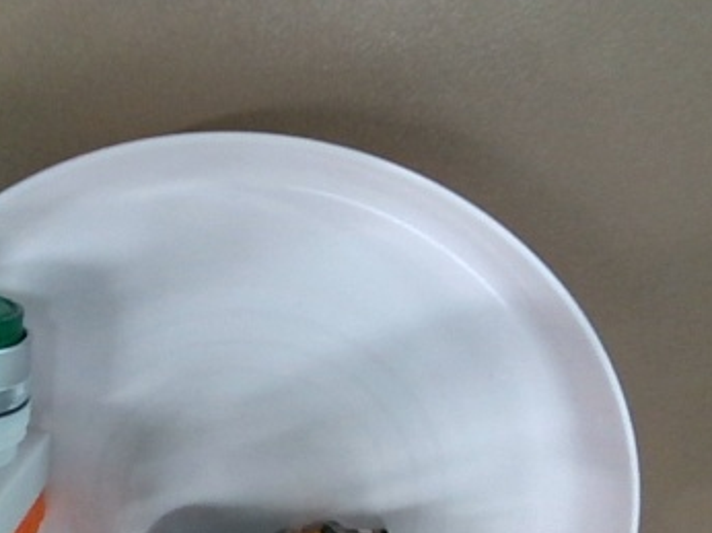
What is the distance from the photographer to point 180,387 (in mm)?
186

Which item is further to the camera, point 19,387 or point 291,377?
point 291,377

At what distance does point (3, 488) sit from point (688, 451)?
0.537 feet

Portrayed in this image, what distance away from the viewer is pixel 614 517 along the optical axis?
0.608ft

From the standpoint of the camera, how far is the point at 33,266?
174mm

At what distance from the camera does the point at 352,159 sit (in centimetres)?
16.6

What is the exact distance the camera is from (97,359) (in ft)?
0.600

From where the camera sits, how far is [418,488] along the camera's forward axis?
19.6cm

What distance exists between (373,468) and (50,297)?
0.087 metres

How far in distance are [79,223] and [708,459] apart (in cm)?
16.4

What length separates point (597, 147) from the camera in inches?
7.23

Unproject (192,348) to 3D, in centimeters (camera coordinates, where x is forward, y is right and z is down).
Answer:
(18.4, -3.8, 1.9)

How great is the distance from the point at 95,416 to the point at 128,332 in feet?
0.078

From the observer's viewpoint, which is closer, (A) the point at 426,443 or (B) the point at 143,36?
(B) the point at 143,36

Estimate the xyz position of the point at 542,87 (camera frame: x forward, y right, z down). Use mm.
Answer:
(180, 40, -38)

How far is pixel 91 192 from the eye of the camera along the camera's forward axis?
169 mm

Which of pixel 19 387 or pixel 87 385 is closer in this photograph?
pixel 19 387

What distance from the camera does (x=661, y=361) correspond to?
0.196 metres

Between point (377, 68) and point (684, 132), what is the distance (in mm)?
70

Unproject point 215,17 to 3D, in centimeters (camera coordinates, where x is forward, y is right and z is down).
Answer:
(17.1, -3.0, -5.2)

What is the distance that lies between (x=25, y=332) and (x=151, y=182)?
42 mm
